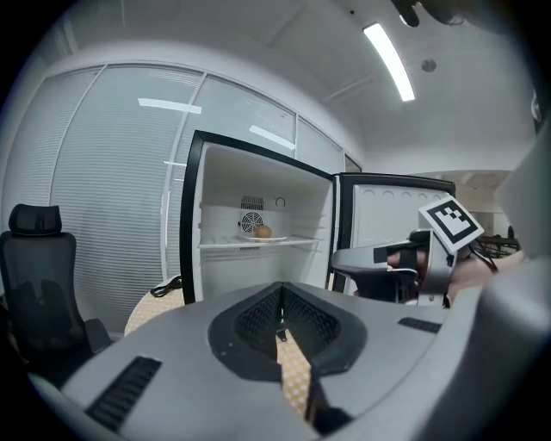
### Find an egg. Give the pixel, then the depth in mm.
(263, 231), 369 millimetres

